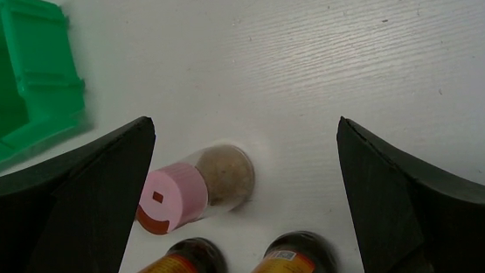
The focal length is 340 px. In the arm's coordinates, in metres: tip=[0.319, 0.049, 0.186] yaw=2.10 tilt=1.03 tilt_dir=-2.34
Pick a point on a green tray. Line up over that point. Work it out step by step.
Green tray: pixel (31, 86)
Where the gripper would land: (331, 121)
Gap right in the picture ≈ -0.304 m
Gap up in the picture ≈ 0.032 m
Picture right, in the arm's axes = (cos(yaw), sin(yaw)) = (cos(2.10), sin(2.10)) = (-0.505, 0.863)
Picture up, in the arm's axes = (-sin(yaw), cos(yaw)) = (-0.863, -0.505)
Move = gap right * picture right + gap up * picture up = -0.304 * (-0.505, 0.863) + 0.032 * (-0.863, -0.505) = (0.126, -0.279) m
Target = tip + move = (0.319, 0.049) + (0.126, -0.279) = (0.445, -0.230) m
Length of the move = sqrt(0.126^2 + (-0.279)^2) = 0.306 m
Already lined up (within 0.02 m)? 0.306 >= 0.02, so no
